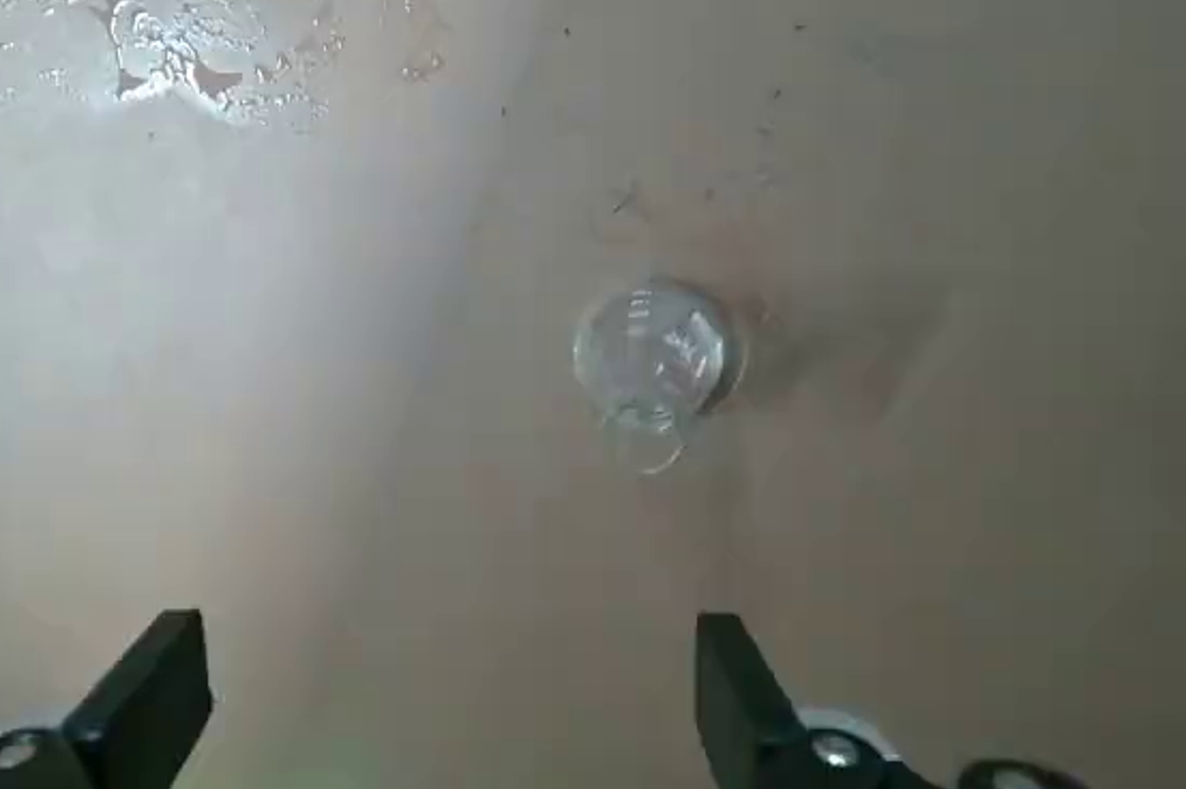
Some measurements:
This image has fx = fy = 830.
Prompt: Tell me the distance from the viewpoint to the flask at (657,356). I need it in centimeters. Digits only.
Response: 48.7

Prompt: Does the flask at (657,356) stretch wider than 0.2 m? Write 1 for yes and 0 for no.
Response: 0

